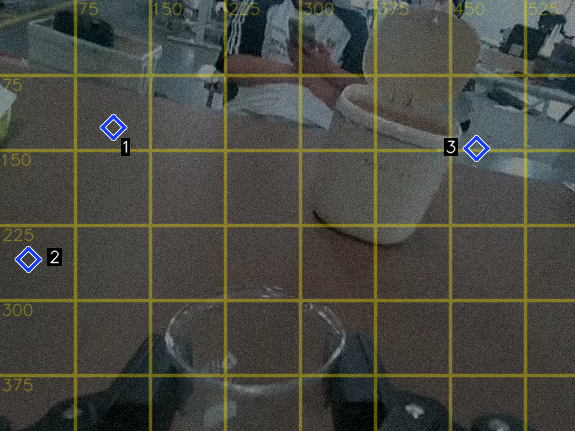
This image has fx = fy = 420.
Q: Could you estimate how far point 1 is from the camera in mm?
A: 551 mm.
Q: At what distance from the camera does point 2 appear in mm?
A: 324 mm.
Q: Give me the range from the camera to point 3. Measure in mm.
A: 2447 mm.
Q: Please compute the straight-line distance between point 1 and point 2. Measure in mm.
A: 274 mm.
